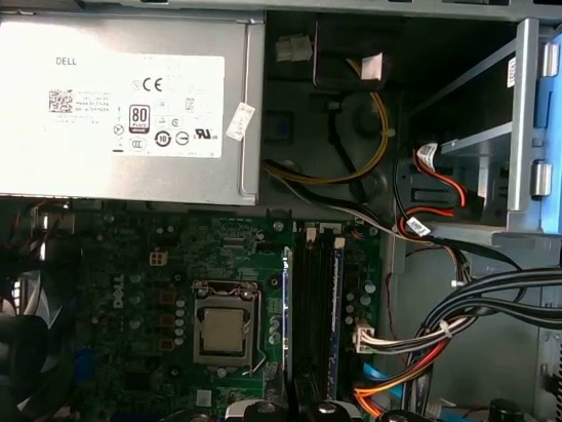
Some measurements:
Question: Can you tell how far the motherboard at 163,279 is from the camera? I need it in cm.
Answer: Around 31.0 cm.

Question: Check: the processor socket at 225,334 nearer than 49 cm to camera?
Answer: Yes

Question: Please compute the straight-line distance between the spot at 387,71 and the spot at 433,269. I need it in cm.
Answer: 20.5 cm or so.

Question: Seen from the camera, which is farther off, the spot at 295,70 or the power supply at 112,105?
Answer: The spot at 295,70 is further away.

